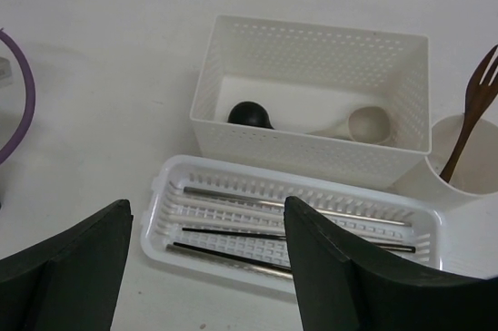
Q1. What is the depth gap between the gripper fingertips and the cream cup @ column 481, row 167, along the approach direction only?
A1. Counting only the direction the gripper points, the cream cup @ column 481, row 167 is ahead of the jaw tips by 119 mm.

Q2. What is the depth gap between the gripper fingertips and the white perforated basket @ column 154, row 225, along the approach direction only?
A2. Counting only the direction the gripper points, the white perforated basket @ column 154, row 225 is ahead of the jaw tips by 93 mm.

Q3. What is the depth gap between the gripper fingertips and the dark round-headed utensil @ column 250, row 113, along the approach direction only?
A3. Counting only the direction the gripper points, the dark round-headed utensil @ column 250, row 113 is ahead of the jaw tips by 203 mm.

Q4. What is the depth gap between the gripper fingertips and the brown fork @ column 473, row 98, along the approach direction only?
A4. Counting only the direction the gripper points, the brown fork @ column 473, row 98 is ahead of the jaw tips by 150 mm.

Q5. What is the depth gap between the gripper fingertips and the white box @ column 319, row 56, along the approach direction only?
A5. Counting only the direction the gripper points, the white box @ column 319, row 56 is ahead of the jaw tips by 245 mm.

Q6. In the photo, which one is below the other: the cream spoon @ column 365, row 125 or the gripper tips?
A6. The gripper tips appear below the cream spoon @ column 365, row 125 in the photo.

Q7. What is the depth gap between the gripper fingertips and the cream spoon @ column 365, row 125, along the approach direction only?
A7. Counting only the direction the gripper points, the cream spoon @ column 365, row 125 is ahead of the jaw tips by 187 mm.

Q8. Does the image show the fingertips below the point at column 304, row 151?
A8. Yes.

